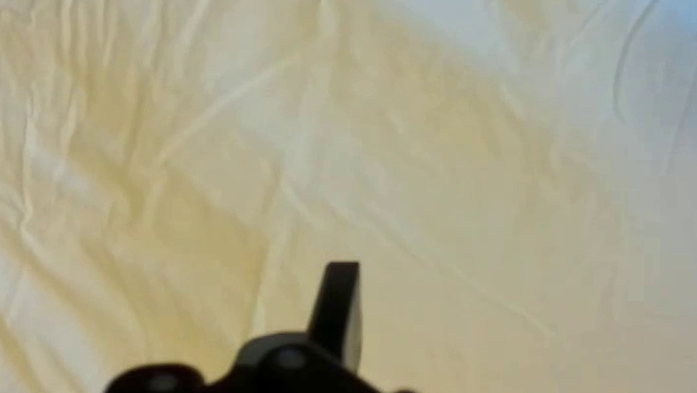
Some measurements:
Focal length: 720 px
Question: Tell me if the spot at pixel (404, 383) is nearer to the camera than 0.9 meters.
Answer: Yes

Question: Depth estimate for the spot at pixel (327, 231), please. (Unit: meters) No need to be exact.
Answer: 0.36

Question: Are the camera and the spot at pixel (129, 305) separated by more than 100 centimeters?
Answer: No

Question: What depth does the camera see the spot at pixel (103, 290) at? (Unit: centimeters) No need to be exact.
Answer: 46

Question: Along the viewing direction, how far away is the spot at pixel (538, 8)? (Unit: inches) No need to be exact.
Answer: 12

